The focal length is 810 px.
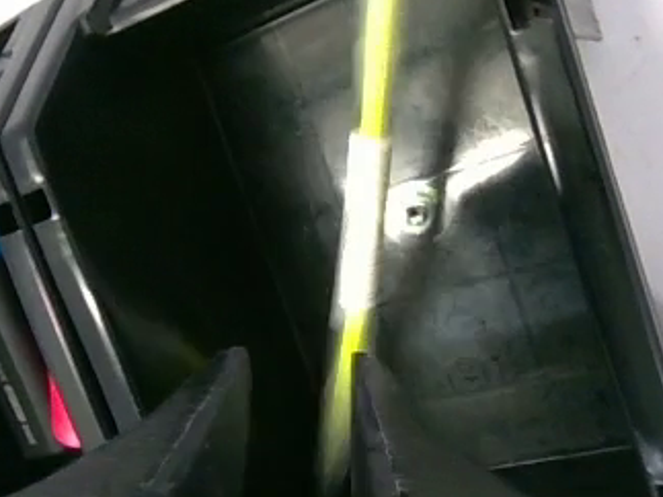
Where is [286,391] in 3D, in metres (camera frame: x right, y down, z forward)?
(-0.013, 0.041, 0.232)

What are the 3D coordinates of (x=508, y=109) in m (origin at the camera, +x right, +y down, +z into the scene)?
(0.046, -0.036, 0.209)

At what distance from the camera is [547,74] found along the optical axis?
13.2 cm

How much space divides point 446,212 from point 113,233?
8.9 cm

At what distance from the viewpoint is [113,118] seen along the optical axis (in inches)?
7.94

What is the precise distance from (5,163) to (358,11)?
0.10m

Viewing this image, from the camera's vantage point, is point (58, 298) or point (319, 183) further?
point (319, 183)

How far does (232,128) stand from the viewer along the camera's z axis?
0.789ft

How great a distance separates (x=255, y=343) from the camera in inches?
8.93

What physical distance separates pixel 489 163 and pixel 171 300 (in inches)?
3.55

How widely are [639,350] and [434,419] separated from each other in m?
0.11

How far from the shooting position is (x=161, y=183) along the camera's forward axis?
0.21 metres

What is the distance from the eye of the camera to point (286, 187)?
0.784 feet

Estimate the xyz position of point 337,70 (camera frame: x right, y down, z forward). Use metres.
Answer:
(0.002, -0.049, 0.226)

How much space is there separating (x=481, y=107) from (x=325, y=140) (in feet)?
0.15

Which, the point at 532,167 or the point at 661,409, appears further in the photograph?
the point at 532,167

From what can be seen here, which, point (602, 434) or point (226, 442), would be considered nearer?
point (226, 442)

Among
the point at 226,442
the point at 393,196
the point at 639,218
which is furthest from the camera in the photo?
the point at 393,196

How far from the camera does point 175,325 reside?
0.652ft

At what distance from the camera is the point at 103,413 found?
0.18 meters

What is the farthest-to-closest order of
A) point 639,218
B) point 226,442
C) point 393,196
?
1. point 393,196
2. point 639,218
3. point 226,442

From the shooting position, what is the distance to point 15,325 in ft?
0.90
